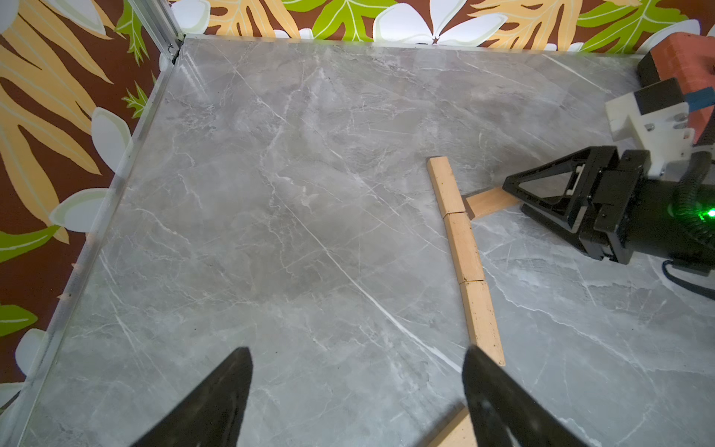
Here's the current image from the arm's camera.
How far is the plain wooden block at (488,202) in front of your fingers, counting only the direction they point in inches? ~8.7 inches
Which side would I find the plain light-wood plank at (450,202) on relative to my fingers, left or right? Right
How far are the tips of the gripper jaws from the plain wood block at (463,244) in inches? ~8.8 inches
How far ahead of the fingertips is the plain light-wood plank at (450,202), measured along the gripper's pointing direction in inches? ~8.6 inches
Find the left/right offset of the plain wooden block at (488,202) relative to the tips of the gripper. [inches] Right by 6.4 inches
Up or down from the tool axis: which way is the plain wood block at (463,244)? Down
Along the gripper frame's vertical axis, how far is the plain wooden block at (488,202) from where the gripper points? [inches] Down by 1.3 inches
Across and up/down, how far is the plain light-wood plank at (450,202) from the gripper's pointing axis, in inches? Right by 4.5 inches, then down by 1.2 inches
